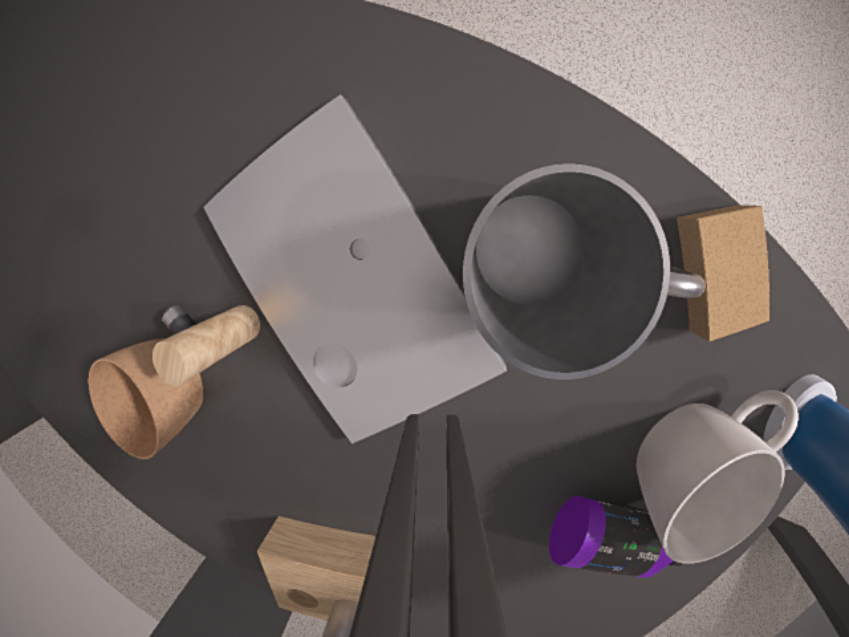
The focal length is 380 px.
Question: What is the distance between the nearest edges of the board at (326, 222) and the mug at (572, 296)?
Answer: 1.1 cm.

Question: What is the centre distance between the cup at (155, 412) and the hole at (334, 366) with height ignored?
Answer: 16.9 cm.

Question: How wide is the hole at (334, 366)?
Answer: 3.1 cm.

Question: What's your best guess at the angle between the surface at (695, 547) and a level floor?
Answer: 89°.

